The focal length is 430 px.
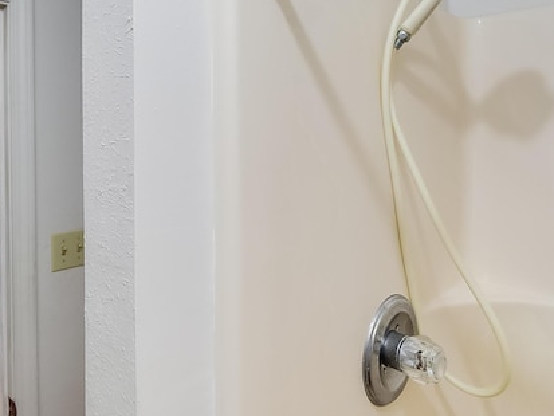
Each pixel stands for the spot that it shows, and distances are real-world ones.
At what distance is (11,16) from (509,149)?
133 centimetres

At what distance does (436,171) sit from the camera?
98 cm

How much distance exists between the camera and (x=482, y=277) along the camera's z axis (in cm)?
110

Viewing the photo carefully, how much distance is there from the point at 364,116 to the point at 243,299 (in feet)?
1.26

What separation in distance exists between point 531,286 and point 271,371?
76 centimetres

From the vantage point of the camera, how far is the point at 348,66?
692mm

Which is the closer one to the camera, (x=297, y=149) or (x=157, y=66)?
(x=157, y=66)

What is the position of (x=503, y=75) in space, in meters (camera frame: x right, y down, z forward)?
(0.55, -0.32, 1.05)

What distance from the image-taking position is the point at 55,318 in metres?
1.23

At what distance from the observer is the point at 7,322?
116 centimetres

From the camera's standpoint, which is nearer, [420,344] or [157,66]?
[157,66]

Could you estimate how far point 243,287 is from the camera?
537 millimetres

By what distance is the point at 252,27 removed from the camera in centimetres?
52

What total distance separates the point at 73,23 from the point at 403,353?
1.22 metres

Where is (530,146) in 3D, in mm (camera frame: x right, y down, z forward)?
(601, -146, 1028)

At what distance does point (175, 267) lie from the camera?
0.49 meters

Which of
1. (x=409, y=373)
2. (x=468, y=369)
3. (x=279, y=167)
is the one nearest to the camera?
(x=279, y=167)

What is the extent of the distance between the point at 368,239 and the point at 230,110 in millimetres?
363

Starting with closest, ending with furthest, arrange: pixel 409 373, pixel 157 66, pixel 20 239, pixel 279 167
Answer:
pixel 157 66 < pixel 279 167 < pixel 409 373 < pixel 20 239

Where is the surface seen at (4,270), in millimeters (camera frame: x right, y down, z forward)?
(-759, 173, 1164)

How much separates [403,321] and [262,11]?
1.97ft

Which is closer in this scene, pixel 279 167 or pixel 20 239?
pixel 279 167

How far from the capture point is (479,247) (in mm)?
1108
